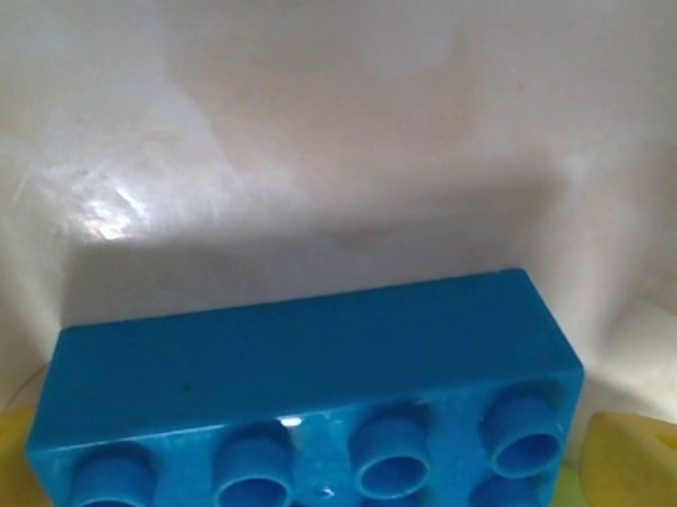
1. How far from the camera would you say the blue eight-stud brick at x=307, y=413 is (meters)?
About 0.071 m.
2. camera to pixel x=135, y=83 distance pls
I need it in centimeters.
Maybe 6.3 cm.
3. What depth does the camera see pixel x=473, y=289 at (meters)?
The camera is 0.085 m from pixel x=473, y=289.
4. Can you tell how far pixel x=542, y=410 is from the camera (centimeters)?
The camera is 7.3 cm from pixel x=542, y=410.
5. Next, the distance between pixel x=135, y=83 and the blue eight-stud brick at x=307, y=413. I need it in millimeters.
The distance is about 40 mm.
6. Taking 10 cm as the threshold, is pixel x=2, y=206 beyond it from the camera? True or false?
False
